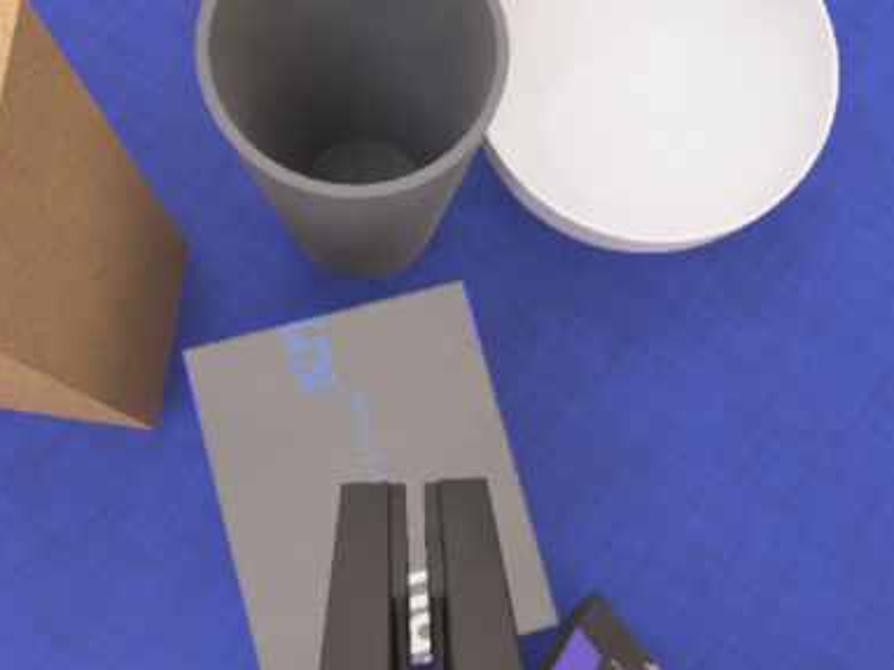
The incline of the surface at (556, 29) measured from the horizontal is 42°.
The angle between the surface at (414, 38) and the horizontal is 84°.
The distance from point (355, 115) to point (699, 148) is 12.4 centimeters.
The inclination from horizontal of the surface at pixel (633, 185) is 1°.
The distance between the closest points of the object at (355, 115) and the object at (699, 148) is 0.6 centimeters.
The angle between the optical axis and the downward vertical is 13°.
